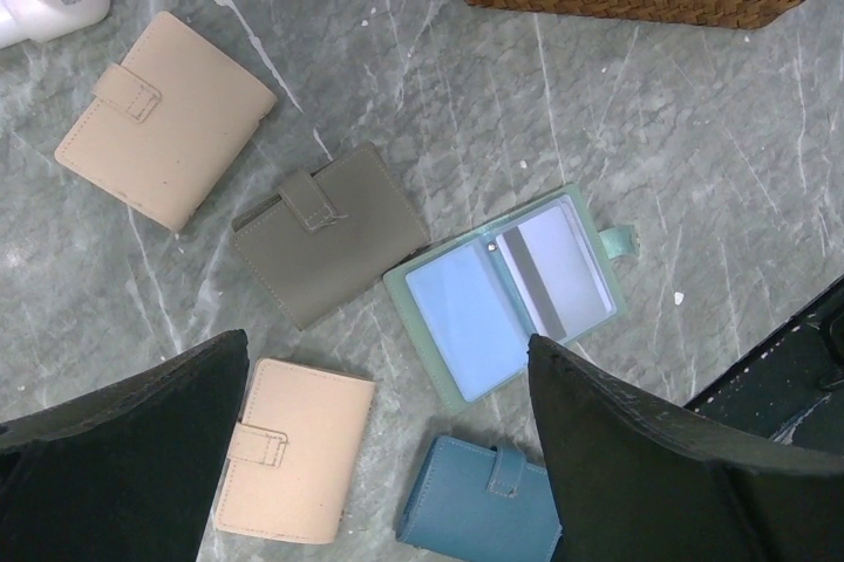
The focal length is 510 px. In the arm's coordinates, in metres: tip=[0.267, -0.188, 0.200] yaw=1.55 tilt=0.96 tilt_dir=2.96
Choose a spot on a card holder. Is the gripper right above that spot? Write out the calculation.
Card holder: at (509, 283)
Spot straight below the gripper: (334, 326)
Error right in the picture ≈ 0.117 m
Error up in the picture ≈ 0.029 m
Picture right, in the arm's axes = (cos(yaw), sin(yaw)) = (cos(1.55), sin(1.55)) = (0.021, 1.000)
Picture up, in the arm's axes = (-sin(yaw), cos(yaw)) = (-1.000, 0.021)
Move = error right × picture right + error up × picture up = 0.117 × (0.021, 1.000) + 0.029 × (-1.000, 0.021) = (-0.027, 0.118) m
Target = tip + move = (0.267, -0.188) + (-0.027, 0.118) = (0.240, -0.070) m
Distance to move = √((-0.027)² + 0.118²) = 0.121 m
Lined up (within 0.02 m)? 0.121 ≥ 0.02, so no
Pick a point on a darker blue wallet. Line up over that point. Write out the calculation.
Darker blue wallet: at (478, 515)
Spot straight below the gripper: (334, 326)
Error right in the picture ≈ 0.095 m
Error up in the picture ≈ -0.124 m
Picture right, in the arm's axes = (cos(yaw), sin(yaw)) = (cos(1.55), sin(1.55)) = (0.021, 1.000)
Picture up, in the arm's axes = (-sin(yaw), cos(yaw)) = (-1.000, 0.021)
Move = error right × picture right + error up × picture up = 0.095 × (0.021, 1.000) + (-0.124) × (-1.000, 0.021) = (0.126, 0.092) m
Target = tip + move = (0.267, -0.188) + (0.126, 0.092) = (0.393, -0.096) m
Distance to move = √(0.126² + 0.092²) = 0.156 m
Lined up before the move (within 0.02 m)? 0.156 ≥ 0.02, so no
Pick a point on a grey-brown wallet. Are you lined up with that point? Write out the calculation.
Grey-brown wallet: at (333, 231)
Spot straight below the gripper: (334, 326)
Error right in the picture ≈ -0.003 m
Error up in the picture ≈ 0.058 m
Picture right, in the arm's axes = (cos(yaw), sin(yaw)) = (cos(1.55), sin(1.55)) = (0.021, 1.000)
Picture up, in the arm's axes = (-sin(yaw), cos(yaw)) = (-1.000, 0.021)
Move = error right × picture right + error up × picture up = -0.003 × (0.021, 1.000) + 0.058 × (-1.000, 0.021) = (-0.058, -0.002) m
Target = tip + move = (0.267, -0.188) + (-0.058, -0.002) = (0.209, -0.190) m
Distance to move = √((-0.058)² + (-0.002)²) = 0.058 m
Lined up (within 0.02 m)? 0.058 ≥ 0.02, so no
